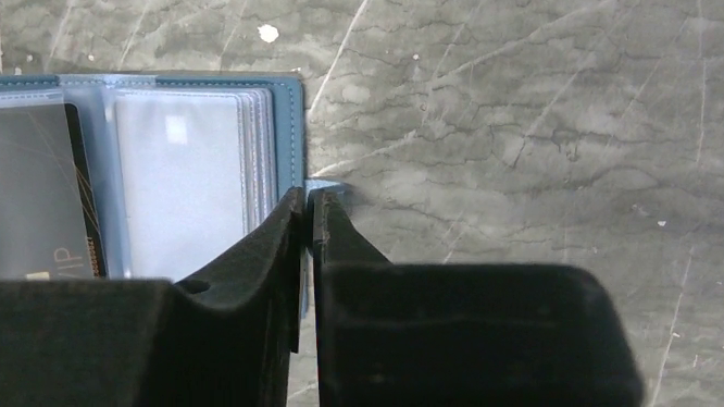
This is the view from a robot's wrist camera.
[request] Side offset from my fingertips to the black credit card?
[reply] 129 mm left
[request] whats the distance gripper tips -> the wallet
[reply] 108 mm
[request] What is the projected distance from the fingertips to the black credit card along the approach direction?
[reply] 37 mm
